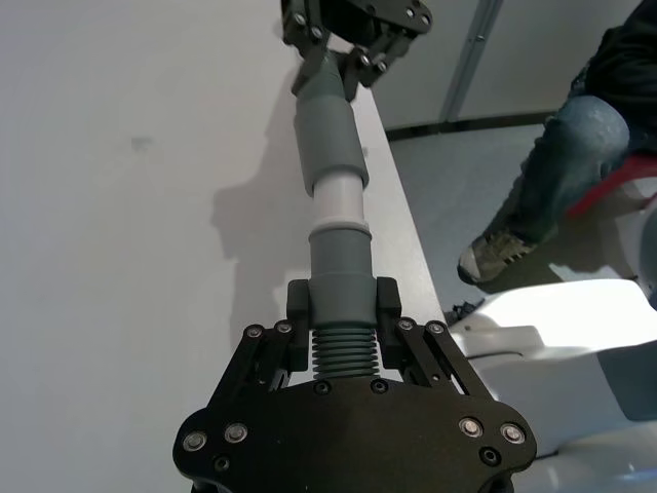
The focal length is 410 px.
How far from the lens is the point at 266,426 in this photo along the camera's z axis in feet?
0.35

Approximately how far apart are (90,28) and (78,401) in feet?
1.10

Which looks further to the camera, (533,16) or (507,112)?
(507,112)

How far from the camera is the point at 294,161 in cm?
31.9

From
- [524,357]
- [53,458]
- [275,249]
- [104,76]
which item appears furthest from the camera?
[524,357]

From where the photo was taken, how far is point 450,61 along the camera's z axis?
3.702 feet

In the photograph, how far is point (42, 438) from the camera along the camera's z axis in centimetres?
22.2

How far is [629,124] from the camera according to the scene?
0.79 m

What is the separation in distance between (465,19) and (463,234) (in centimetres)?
58.7

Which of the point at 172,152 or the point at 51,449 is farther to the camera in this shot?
the point at 172,152

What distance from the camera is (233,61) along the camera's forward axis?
367 mm

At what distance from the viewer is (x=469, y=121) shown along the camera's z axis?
1.39 m

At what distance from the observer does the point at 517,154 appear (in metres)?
1.39

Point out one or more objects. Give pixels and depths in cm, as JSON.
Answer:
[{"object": "cuff", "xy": [326, 134], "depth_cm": 18.3}]

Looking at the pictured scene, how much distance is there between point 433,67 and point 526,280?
0.67 meters

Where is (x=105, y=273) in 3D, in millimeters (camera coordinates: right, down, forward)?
(-150, 18, 271)

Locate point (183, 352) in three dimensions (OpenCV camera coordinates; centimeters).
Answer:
(-9.0, 6.6, 25.1)

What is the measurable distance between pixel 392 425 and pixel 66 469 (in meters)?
0.21
